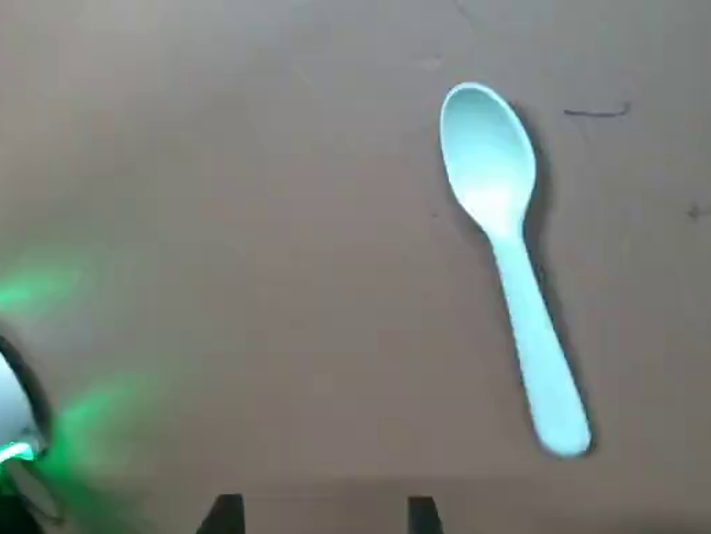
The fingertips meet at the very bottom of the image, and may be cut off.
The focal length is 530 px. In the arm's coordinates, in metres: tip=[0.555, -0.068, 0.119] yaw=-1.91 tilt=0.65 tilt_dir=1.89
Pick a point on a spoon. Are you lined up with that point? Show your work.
Spoon: at (516, 265)
Spot straight below the gripper: (470, 345)
Gap right in the picture ≈ 0.017 m
Gap up in the picture ≈ 0.044 m
Picture right, in the arm's axes = (cos(yaw), sin(yaw)) = (cos(-1.91), sin(-1.91)) = (-0.333, -0.943)
Picture up, in the arm's axes = (-sin(yaw), cos(yaw)) = (0.943, -0.333)
Move = gap right × picture right + gap up × picture up = 0.017 × (-0.333, -0.943) + 0.044 × (0.943, -0.333) = (0.036, -0.031) m
Goal = tip + move = (0.555, -0.068) + (0.036, -0.031) = (0.591, -0.099) m
Length of the move = √(0.036² + (-0.031)²) = 0.048 m
Lined up (within 0.02 m)? 0.048 ≥ 0.02, so no
